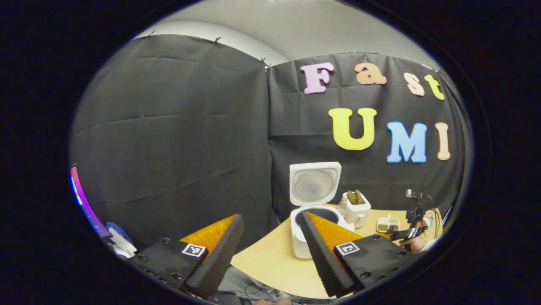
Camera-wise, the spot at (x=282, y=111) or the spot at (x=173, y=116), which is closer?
The spot at (x=173, y=116) sits closer.
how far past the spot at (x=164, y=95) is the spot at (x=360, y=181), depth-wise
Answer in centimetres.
About 33cm.
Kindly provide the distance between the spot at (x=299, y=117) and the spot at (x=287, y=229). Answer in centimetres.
Straight line: 92cm.
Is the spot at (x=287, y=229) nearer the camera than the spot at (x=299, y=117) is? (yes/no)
Yes
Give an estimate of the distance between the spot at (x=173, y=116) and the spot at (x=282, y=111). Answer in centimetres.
They're about 85cm apart.
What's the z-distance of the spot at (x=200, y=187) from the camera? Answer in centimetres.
The depth is 67cm.
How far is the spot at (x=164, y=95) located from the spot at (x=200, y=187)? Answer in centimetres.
My estimate is 61cm.
